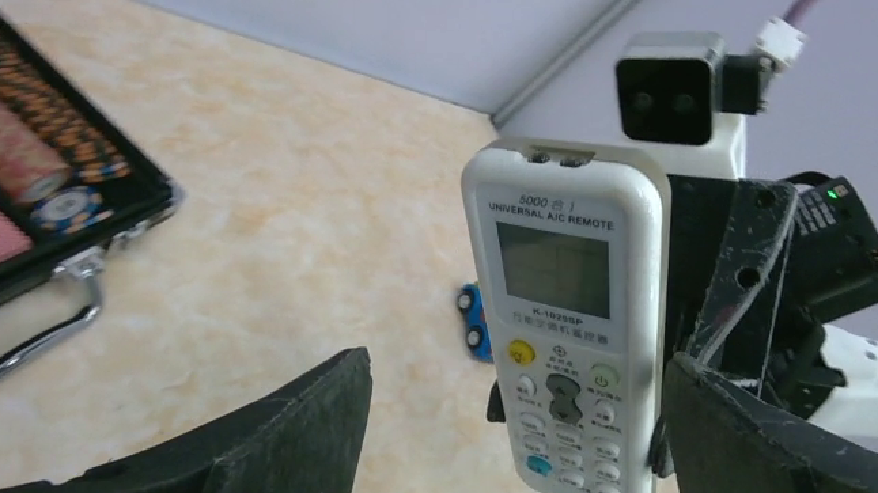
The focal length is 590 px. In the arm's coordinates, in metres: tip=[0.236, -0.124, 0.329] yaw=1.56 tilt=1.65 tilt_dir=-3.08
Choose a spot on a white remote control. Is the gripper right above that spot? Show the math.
White remote control: at (567, 201)
Spot straight below the gripper: below the image
Error right in the image ≈ -0.021 m
Error up in the image ≈ 0.008 m
Image right, in the arm's axes = (cos(yaw), sin(yaw)) = (cos(1.56), sin(1.56)) = (0.011, 1.000)
Image up, in the arm's axes = (-sin(yaw), cos(yaw)) = (-1.000, 0.011)
Move = error right × image right + error up × image up = -0.021 × (0.011, 1.000) + 0.008 × (-1.000, 0.011) = (-0.008, -0.021) m
Goal = tip + move = (0.236, -0.124) + (-0.008, -0.021) = (0.228, -0.145) m
Length of the move = √((-0.008)² + (-0.021)²) = 0.022 m
Lined up (within 0.02 m)? 0.022 ≥ 0.02, so no
